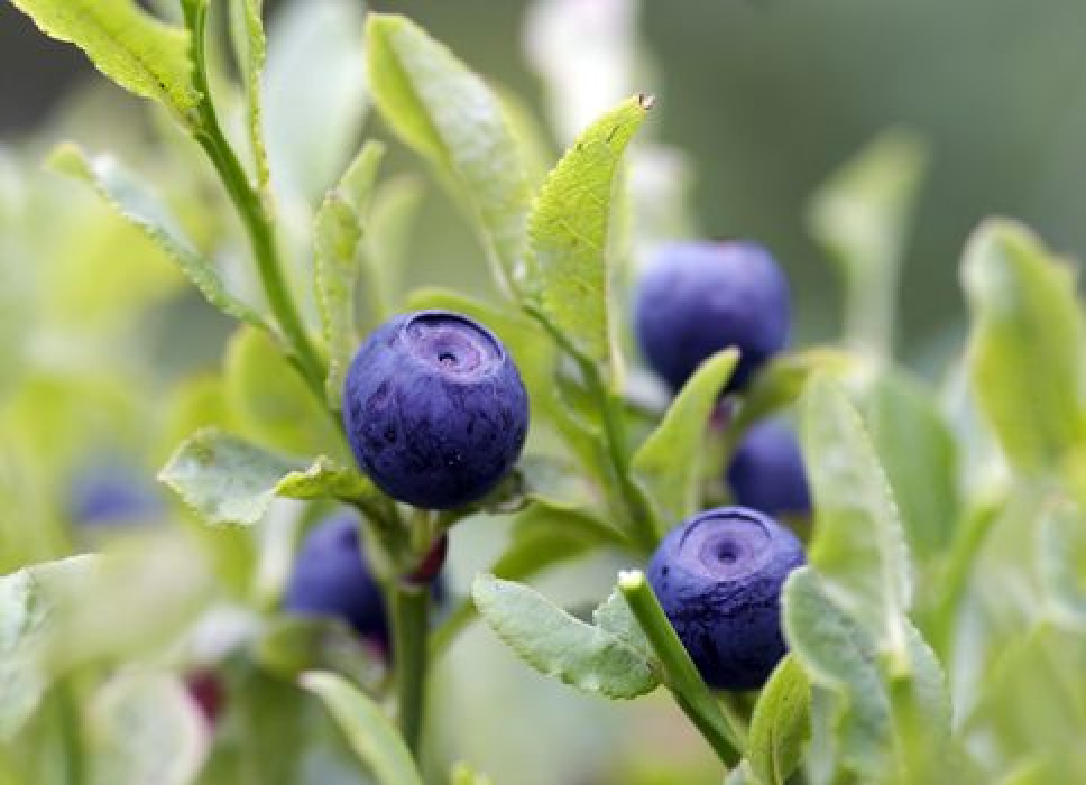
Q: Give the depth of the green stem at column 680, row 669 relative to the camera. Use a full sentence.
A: From where the picture was taken, the green stem at column 680, row 669 is about 12.5 cm away.
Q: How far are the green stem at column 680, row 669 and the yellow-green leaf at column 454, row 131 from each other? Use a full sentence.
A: The actual distance between the green stem at column 680, row 669 and the yellow-green leaf at column 454, row 131 is close to 3.2 cm.
